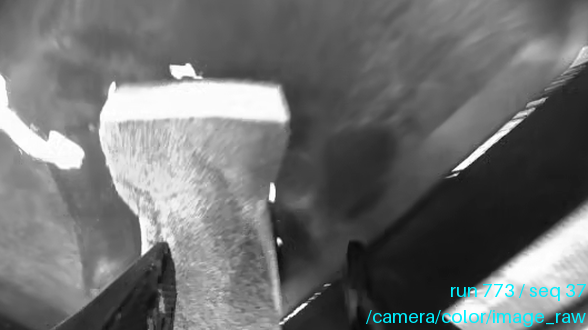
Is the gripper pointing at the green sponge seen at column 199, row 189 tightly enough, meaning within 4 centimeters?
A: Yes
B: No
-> A
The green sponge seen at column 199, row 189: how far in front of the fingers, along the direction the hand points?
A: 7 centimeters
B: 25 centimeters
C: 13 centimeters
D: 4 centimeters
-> D
